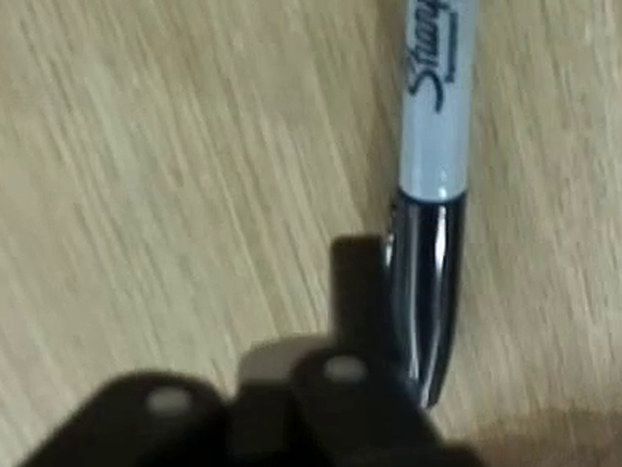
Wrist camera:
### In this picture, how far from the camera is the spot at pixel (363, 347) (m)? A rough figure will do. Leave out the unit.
0.13

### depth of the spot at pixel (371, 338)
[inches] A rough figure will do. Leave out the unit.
5

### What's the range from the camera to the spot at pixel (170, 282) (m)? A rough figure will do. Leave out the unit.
0.23

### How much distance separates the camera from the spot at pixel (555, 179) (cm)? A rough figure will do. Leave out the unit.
21

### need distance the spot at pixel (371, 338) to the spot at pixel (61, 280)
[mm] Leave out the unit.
112

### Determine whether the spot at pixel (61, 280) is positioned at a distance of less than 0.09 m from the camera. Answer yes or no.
No.

